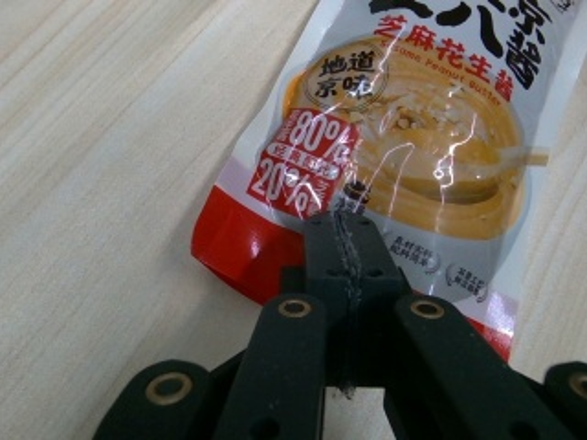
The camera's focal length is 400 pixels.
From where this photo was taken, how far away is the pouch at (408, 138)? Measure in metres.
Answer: 0.108 m.
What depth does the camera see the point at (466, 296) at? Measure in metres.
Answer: 0.107 m.
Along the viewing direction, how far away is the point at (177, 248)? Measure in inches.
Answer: 4.3 in.
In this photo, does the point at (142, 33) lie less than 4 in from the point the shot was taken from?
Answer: No.
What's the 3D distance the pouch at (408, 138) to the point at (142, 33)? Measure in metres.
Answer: 0.089 m.
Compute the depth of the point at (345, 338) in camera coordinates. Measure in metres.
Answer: 0.076 m.
